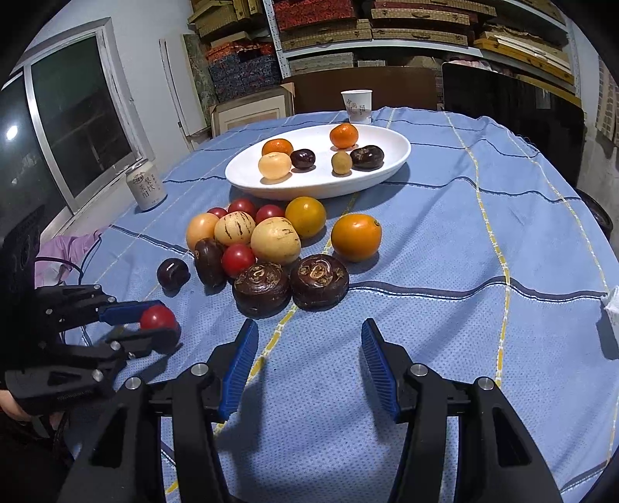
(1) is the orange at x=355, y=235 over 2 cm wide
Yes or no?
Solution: yes
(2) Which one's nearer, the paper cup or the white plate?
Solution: white plate
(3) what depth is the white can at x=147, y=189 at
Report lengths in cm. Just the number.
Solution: 34.8
